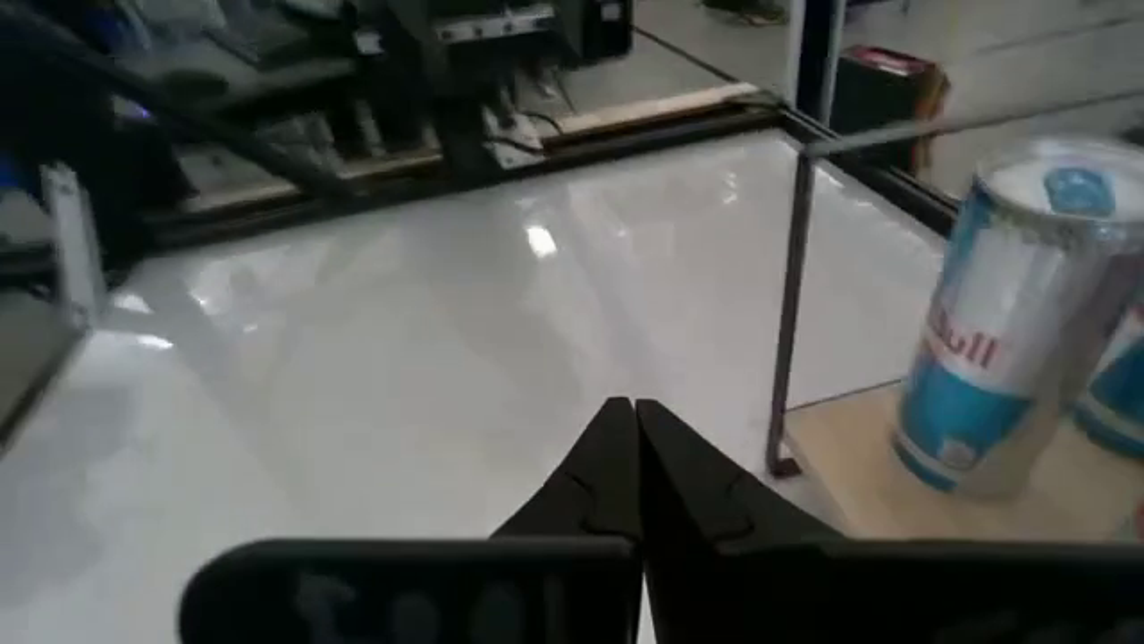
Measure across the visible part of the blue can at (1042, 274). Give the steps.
Physical size ≈ 13.9 cm
Edges: (975, 495), (1084, 137)
Apparent size = √((1084 - 975)² + (495 - 137)²) = 374 px
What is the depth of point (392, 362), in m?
0.438
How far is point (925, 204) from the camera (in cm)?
51.9
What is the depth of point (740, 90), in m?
0.777
